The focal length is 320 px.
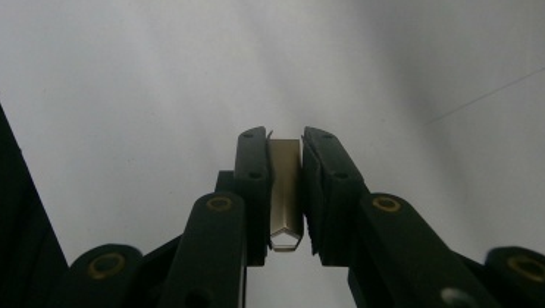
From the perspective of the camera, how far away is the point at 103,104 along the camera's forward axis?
0.18 m

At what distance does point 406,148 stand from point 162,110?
13.2 cm

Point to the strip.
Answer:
(284, 191)

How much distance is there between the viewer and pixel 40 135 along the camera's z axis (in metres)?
0.18

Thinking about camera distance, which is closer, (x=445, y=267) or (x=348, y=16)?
(x=445, y=267)

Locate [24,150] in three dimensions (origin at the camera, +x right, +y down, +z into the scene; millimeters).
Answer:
(-148, -2, 182)

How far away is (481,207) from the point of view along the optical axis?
16.3cm

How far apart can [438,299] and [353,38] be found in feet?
0.48

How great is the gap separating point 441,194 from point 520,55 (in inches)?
3.13

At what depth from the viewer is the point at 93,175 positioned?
0.586ft

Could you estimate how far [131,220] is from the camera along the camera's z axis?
177 millimetres

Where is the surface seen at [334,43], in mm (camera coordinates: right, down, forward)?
(32, -59, 169)

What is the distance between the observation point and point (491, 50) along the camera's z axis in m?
0.16

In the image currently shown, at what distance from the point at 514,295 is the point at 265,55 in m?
0.15

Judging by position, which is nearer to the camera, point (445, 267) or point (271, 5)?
point (445, 267)

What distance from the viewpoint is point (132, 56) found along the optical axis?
0.580ft

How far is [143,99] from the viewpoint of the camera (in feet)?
0.58

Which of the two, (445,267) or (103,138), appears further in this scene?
(103,138)
